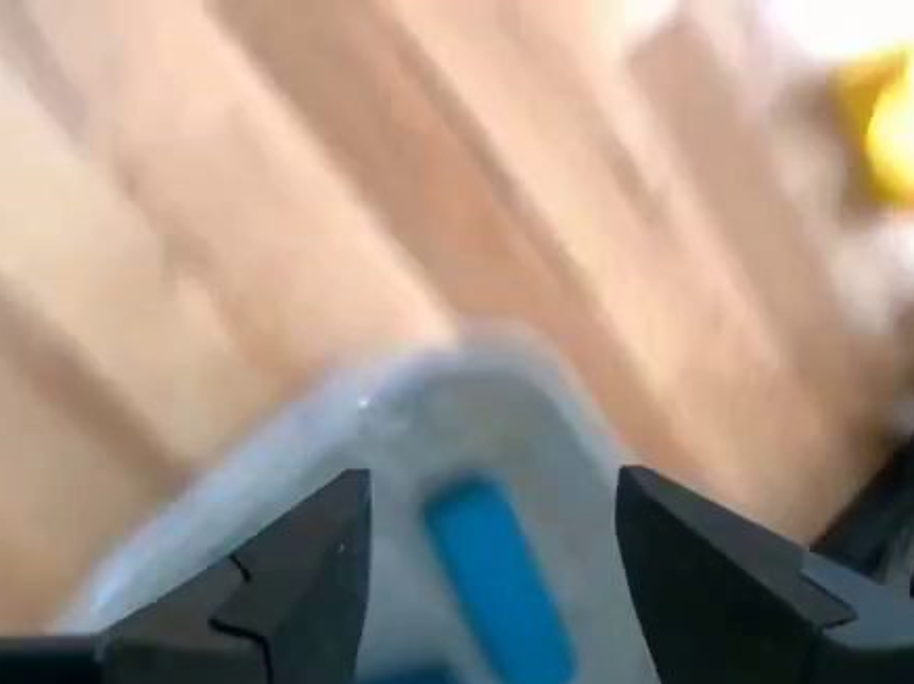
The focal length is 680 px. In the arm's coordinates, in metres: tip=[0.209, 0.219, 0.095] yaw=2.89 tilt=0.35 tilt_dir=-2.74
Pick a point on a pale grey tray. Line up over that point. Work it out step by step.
Pale grey tray: pixel (381, 452)
Where the gripper would land: (374, 387)
Offset right in the picture ≈ 0.002 m
Offset up in the picture ≈ -0.020 m
Picture right, in the arm's axes = (cos(yaw), sin(yaw)) = (cos(2.89), sin(2.89)) = (-0.969, 0.249)
Picture up, in the arm's axes = (-sin(yaw), cos(yaw)) = (-0.249, -0.969)
Move = offset right × picture right + offset up × picture up = 0.002 × (-0.969, 0.249) + (-0.020) × (-0.249, -0.969) = (0.003, 0.020) m
Target = tip + move = (0.209, 0.219) + (0.003, 0.020) = (0.212, 0.239) m
Distance to move = √(0.003² + 0.020²) = 0.02022 m
Lined up before the move (within 0.02 m)? 0.02022 ≥ 0.02, so no
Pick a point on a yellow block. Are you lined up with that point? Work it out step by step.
Yellow block: pixel (904, 116)
Where the gripper would land: (374, 387)
Offset right in the picture ≈ 0.202 m
Offset up in the picture ≈ 0.095 m
Picture right, in the arm's axes = (cos(yaw), sin(yaw)) = (cos(2.89), sin(2.89)) = (-0.969, 0.249)
Picture up, in the arm's axes = (-sin(yaw), cos(yaw)) = (-0.249, -0.969)
Move = offset right × picture right + offset up × picture up = 0.202 × (-0.969, 0.249) + 0.095 × (-0.249, -0.969) = (-0.219, -0.042) m
Target = tip + move = (0.209, 0.219) + (-0.219, -0.042) = (-0.010, 0.177) m
Distance to move = √((-0.219)² + (-0.042)²) = 0.223 m
Lined up (within 0.02 m)? 0.223 ≥ 0.02, so no
